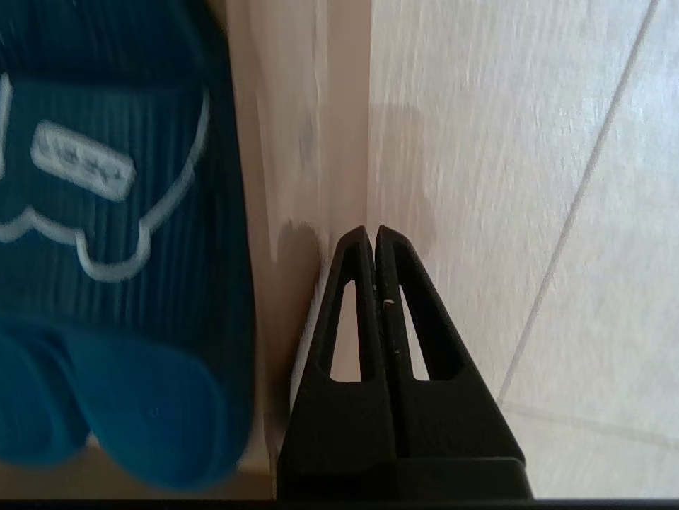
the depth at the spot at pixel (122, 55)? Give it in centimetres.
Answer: Looks like 16.1 cm.
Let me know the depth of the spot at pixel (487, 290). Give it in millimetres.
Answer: Roughly 206 mm from the viewpoint.
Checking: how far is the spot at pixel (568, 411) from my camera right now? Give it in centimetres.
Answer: The depth is 22.7 cm.
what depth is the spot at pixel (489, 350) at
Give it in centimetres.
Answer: 22.0 cm.
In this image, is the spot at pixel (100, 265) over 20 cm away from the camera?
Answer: No.
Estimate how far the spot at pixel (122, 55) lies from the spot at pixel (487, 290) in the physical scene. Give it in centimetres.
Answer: Around 17.4 cm, point to point.
